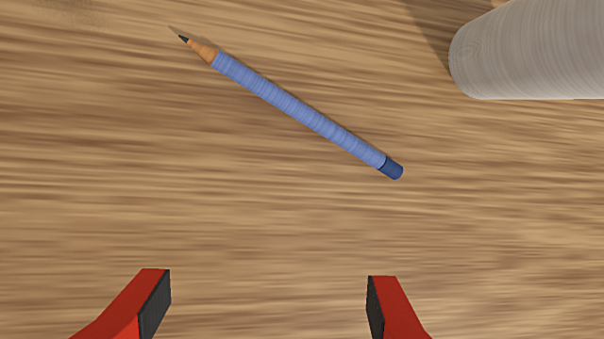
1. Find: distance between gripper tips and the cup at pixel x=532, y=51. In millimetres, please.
158 millimetres.
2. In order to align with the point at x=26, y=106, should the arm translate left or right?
Left.
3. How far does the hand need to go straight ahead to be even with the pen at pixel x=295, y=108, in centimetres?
10.1 centimetres.
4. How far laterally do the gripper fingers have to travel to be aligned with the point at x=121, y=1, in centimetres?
Left: 7.4 centimetres.
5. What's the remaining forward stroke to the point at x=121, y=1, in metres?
0.092 metres.
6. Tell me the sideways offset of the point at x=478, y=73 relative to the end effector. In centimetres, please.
Right: 10.5 centimetres.
